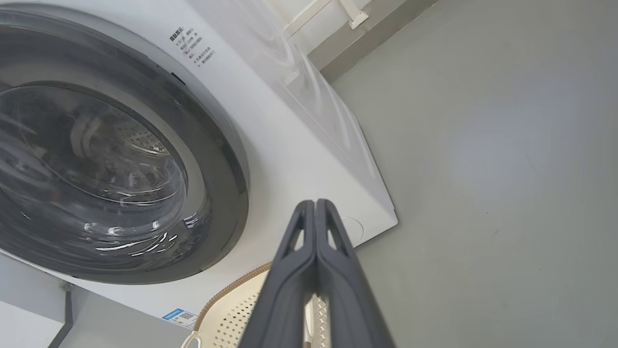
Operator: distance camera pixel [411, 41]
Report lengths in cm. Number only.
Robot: 93.5
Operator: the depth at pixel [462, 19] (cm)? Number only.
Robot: 83.5
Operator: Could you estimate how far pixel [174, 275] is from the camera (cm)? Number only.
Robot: 54.5
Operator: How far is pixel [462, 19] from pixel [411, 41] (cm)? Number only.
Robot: 14.8
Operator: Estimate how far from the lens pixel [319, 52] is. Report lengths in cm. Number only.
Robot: 111.2
